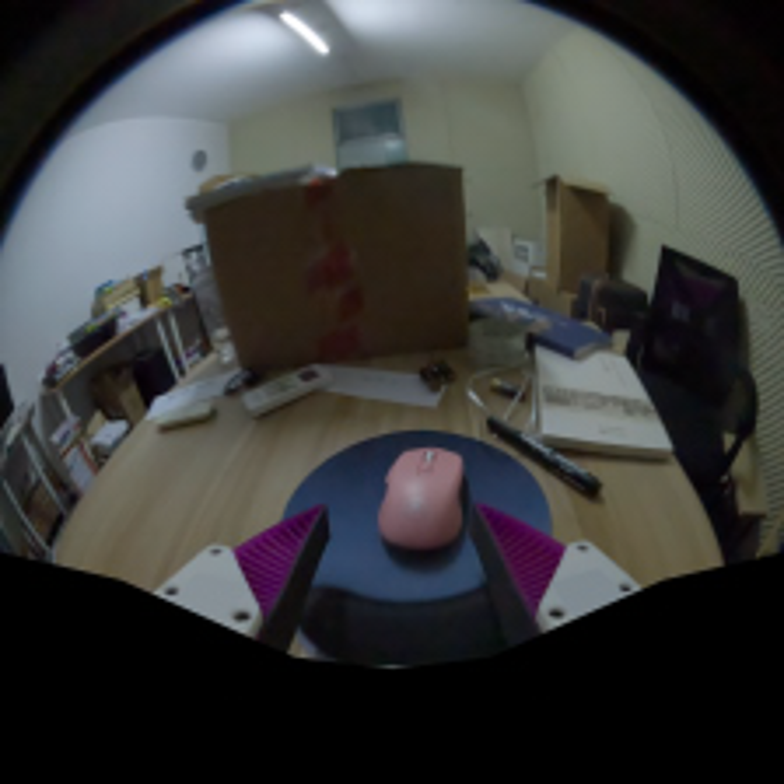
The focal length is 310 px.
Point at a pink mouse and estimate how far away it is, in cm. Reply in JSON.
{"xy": [421, 502], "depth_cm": 20.7}
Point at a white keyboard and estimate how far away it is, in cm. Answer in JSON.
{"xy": [327, 386], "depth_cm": 44.8}
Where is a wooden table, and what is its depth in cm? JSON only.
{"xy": [211, 474], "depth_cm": 30.1}
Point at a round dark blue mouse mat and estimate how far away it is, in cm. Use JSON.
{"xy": [365, 603], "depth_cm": 16.8}
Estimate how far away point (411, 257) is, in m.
0.434
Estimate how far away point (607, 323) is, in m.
1.345
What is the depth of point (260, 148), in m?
2.802
